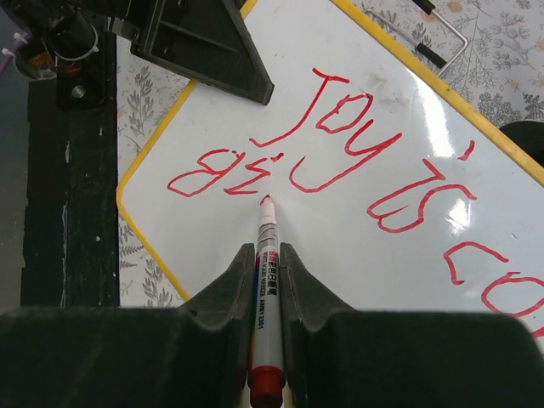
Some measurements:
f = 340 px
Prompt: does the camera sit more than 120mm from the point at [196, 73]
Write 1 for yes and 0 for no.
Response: 1

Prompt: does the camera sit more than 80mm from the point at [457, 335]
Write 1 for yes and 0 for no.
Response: 0

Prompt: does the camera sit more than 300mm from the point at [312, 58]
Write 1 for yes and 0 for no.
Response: 0

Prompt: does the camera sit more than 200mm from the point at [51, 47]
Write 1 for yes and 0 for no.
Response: 1

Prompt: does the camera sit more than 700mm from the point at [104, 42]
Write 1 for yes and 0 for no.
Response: 0

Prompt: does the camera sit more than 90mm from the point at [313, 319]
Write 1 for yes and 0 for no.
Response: 0

